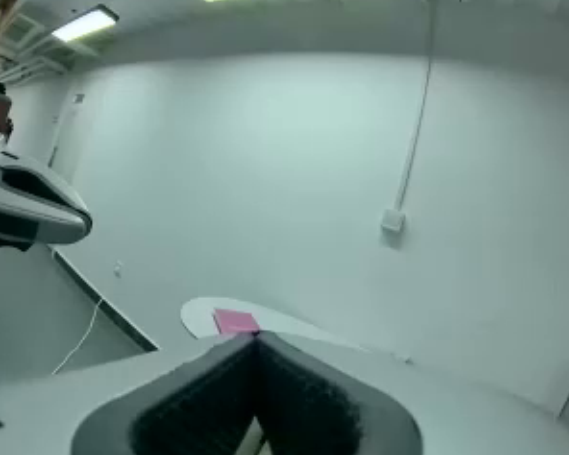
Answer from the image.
### Quick one: depth of the spot at pixel column 356, row 0?
The estimated depth of the spot at pixel column 356, row 0 from the camera is 1.41 m.

### What distance is the spot at pixel column 47, row 321 from the camera at?
Relative to the camera, the spot at pixel column 47, row 321 sits at a depth of 1.57 m.

### The spot at pixel column 98, row 87 from the spot at pixel column 47, row 321, distance?
The distance from the spot at pixel column 98, row 87 to the spot at pixel column 47, row 321 is 2.26 m.

